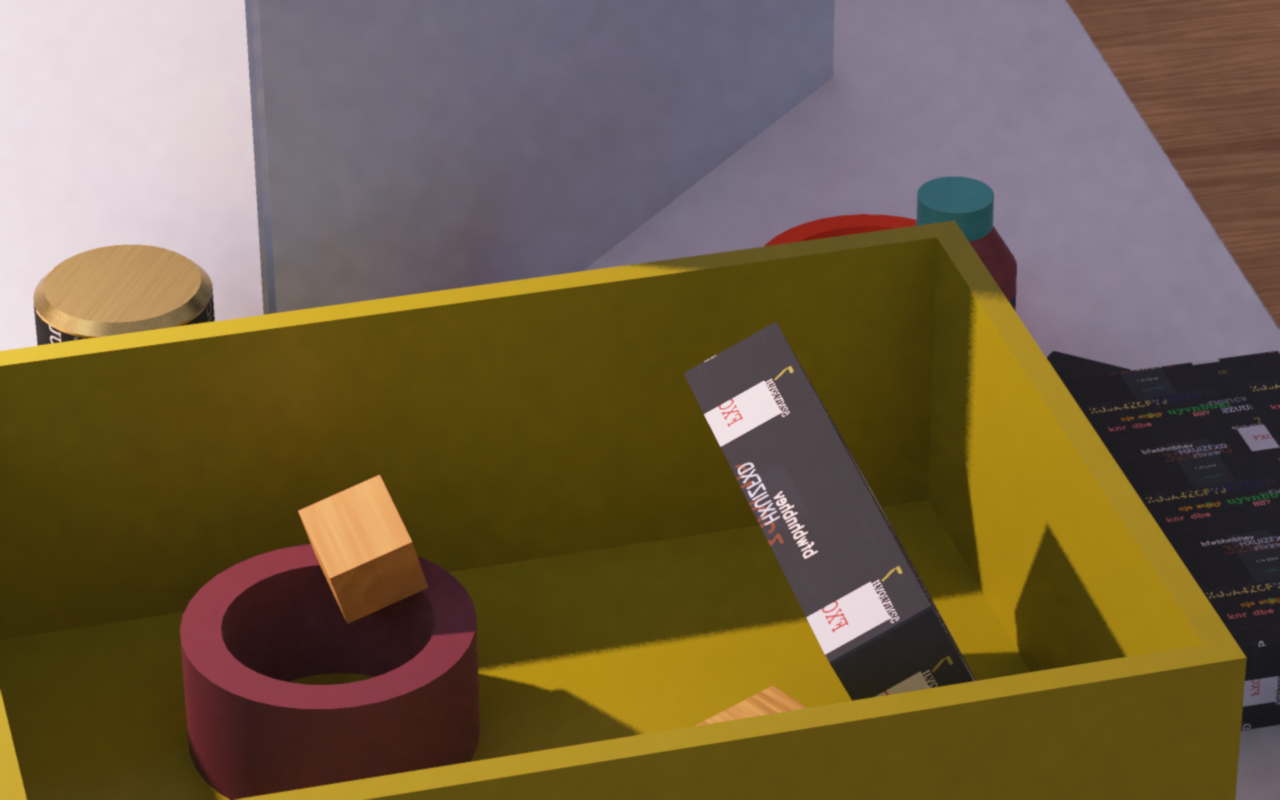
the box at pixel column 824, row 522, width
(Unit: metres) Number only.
0.04

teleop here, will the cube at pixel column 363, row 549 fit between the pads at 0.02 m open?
No.

